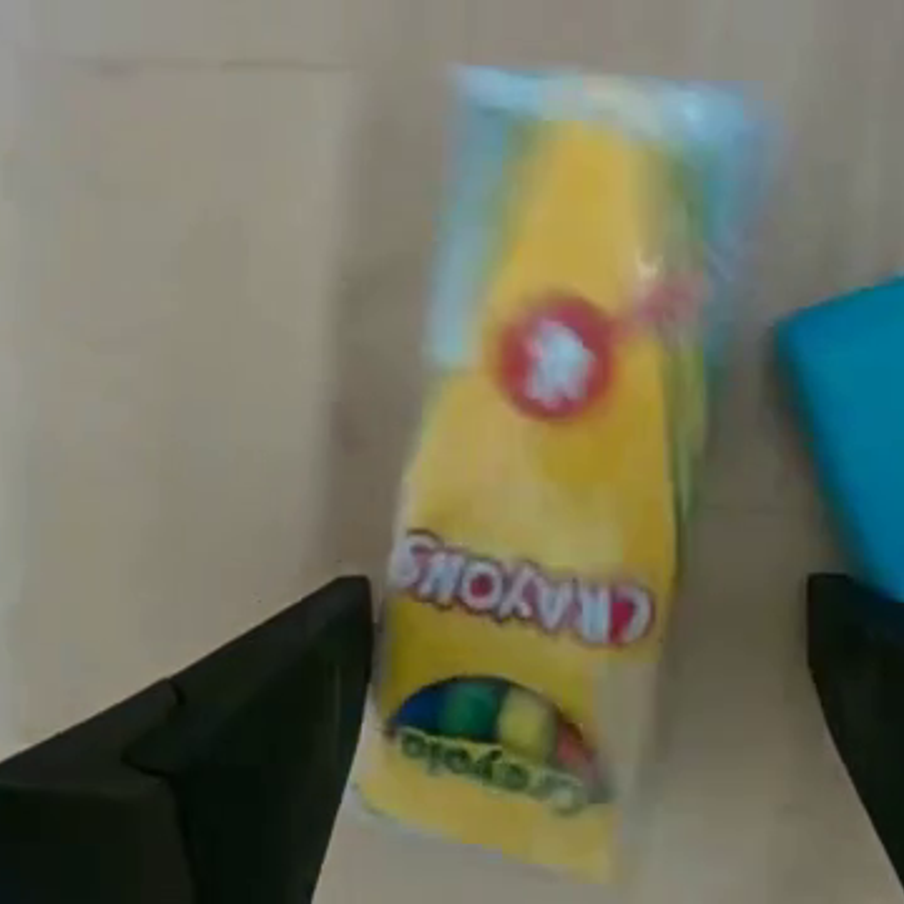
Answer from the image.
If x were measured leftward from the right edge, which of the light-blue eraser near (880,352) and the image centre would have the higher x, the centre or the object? the centre
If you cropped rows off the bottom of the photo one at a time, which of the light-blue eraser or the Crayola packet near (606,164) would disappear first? the light-blue eraser
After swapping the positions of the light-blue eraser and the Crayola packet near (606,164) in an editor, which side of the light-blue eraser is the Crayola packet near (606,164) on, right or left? right
